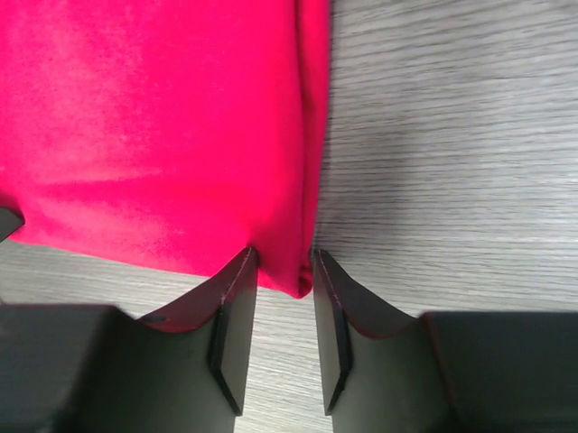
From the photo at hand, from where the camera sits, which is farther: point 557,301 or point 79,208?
point 79,208

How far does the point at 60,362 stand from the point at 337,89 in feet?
0.375

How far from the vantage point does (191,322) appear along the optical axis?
0.073 meters

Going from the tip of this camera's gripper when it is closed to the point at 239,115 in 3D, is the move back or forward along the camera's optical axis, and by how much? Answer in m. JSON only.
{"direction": "back", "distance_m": 0.019}

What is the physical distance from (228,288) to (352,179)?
6.3 cm

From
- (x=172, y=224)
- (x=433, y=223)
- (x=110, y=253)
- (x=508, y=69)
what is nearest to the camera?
(x=508, y=69)

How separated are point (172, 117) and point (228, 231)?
2.02 inches

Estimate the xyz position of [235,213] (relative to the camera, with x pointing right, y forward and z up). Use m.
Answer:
(-0.023, 0.146, 0.001)

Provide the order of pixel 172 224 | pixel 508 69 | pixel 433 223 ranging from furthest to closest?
pixel 172 224 → pixel 433 223 → pixel 508 69

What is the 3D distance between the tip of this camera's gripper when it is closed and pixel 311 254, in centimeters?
1.2

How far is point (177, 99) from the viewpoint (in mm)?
138

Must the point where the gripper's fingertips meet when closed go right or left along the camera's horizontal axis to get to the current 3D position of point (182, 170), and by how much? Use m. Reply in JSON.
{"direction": "left", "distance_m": 0.042}

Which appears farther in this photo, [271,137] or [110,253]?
[110,253]

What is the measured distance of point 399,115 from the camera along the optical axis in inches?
4.68

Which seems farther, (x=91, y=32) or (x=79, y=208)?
(x=79, y=208)

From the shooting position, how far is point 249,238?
0.486ft

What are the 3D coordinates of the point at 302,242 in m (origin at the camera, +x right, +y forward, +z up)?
(0.005, 0.146, -0.011)

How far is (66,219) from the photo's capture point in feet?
0.600

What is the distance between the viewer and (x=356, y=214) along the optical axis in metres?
0.139

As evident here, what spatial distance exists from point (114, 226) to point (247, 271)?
3.55 inches

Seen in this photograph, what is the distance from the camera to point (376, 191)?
0.132 meters

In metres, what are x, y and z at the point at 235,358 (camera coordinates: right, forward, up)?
(-0.014, 0.091, -0.037)

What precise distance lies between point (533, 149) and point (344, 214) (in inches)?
2.59

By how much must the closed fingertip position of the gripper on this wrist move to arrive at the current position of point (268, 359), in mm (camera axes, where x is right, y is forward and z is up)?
(-9, 39, -59)

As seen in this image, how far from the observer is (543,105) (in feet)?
0.339

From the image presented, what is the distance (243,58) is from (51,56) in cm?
9.2

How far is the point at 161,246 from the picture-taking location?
0.166m
